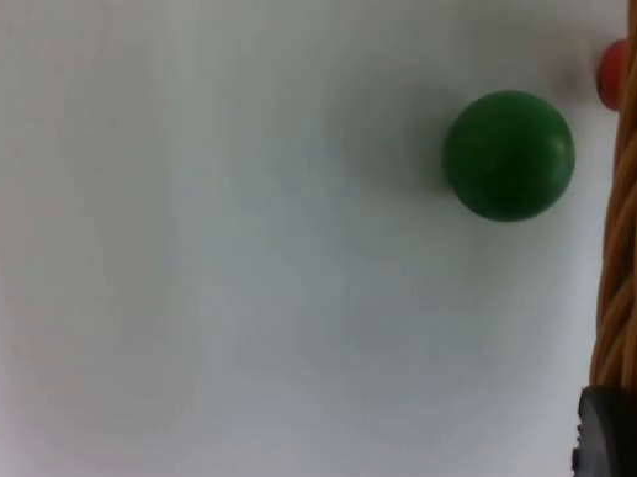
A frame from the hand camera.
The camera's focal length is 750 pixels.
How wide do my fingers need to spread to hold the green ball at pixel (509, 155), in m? Approximately 0.045 m.
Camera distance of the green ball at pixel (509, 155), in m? 0.254 m or so.
